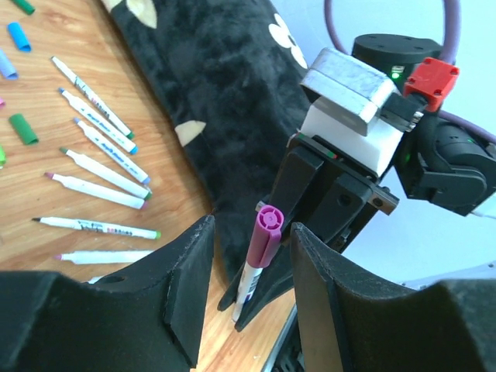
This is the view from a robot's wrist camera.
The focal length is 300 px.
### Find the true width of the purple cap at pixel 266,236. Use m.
0.012 m

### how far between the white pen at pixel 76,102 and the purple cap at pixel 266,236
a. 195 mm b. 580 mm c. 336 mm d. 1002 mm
c

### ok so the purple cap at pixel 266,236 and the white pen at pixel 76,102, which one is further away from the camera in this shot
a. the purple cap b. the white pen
b

